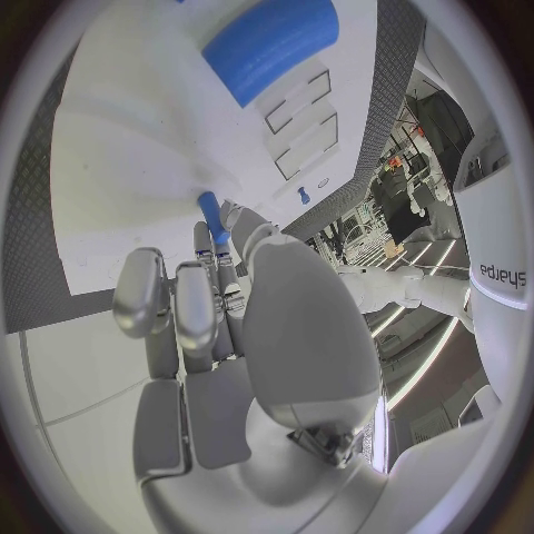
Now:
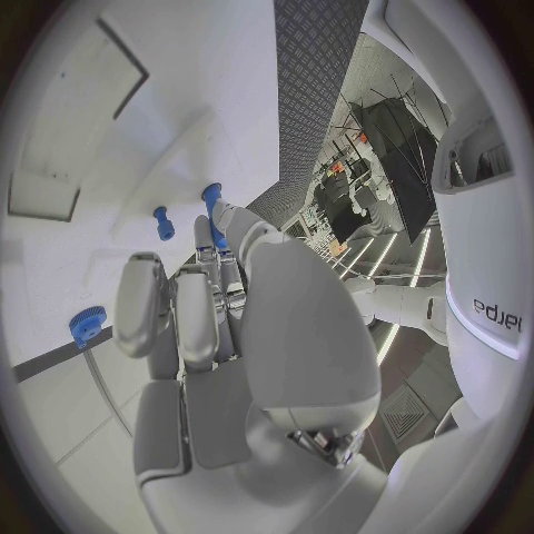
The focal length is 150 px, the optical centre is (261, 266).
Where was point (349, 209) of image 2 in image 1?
[407, 208]
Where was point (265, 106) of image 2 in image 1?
[357, 124]
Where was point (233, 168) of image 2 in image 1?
[333, 159]
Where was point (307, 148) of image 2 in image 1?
[375, 148]
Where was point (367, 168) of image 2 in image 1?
[426, 164]
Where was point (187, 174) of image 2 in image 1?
[314, 158]
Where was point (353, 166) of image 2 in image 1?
[411, 161]
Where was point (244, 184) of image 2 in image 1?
[335, 170]
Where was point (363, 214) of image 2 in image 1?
[421, 214]
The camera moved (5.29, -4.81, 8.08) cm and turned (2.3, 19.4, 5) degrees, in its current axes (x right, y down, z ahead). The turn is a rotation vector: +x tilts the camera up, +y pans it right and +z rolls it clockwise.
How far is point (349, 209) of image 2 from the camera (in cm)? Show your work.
Match in image 1: (407, 208)
Lens distortion: too large to triangulate
Depth by eye ≈ 222.0 cm
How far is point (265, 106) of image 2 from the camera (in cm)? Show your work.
Match in image 1: (357, 124)
Lens distortion: too large to triangulate
Depth by eye ≈ 8.8 cm
